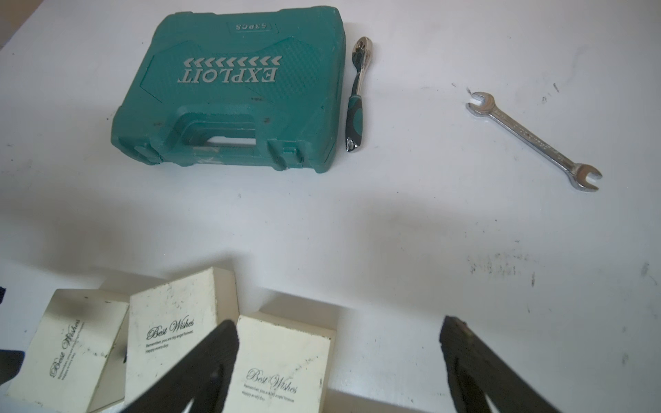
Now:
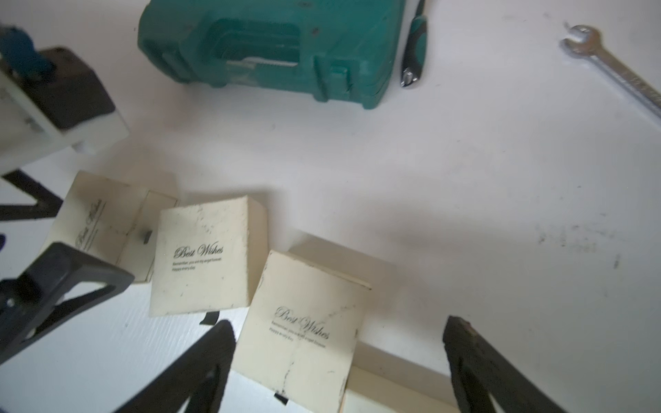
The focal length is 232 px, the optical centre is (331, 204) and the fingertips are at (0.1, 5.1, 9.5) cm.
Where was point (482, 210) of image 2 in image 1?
[423, 250]
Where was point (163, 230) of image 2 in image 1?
[135, 314]
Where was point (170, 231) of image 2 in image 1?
[141, 314]
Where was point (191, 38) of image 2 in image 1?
[160, 132]
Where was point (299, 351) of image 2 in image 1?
[271, 409]
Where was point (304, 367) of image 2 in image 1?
out of view
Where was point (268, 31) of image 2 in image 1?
[228, 120]
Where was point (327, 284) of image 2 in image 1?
[292, 339]
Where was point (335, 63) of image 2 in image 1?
[285, 144]
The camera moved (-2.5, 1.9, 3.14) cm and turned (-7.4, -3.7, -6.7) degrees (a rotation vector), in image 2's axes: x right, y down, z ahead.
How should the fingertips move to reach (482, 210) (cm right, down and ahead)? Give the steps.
In image 1: (423, 250)
Lens distortion: small
With the camera's turn undone = (423, 250) rotated by (7.4, 3.7, 6.7) degrees = (434, 232)
Shift in x = 434 - 482 = -48 px
Pixels from centre = 434 - 331 = 103 px
Depth = (focal length × move right - pixels from centre × move ahead) / shift = (232 × (-2.5) - 103 × 3.14) / (-48) = (-580 - 323.42) / (-48) = -903.42 / (-48) = 18.8 cm
Right of the camera = (x - centre x) × depth / focal length = (482 - 331) × 18.8 / 232 = 12.2 cm
Down from the camera = (y - centre y) × depth / focal length = (210 - 204) × 18.8 / 232 = 0.5 cm
Offset = (right, down, depth) - fingertips = (12.2, 0.5, 18.8) - (0.1, 5.1, 9.5) = (12.1, -4.6, 9.3) cm
Would closing now pinch that exact spot? no
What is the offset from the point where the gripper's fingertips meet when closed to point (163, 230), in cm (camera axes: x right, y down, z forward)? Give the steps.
In image 1: (135, 314)
Lens distortion: small, but non-square pixels can throw off triangulation
Depth by eye ≈ 18.3 cm
Right of the camera ≈ -13.3 cm
Down from the camera ≈ 1.9 cm
Offset = (right, down, depth) - fingertips = (-13.3, 1.9, 18.3) - (0.1, 5.1, 9.5) = (-13.4, -3.2, 8.8) cm
Would closing now pinch that exact spot? no
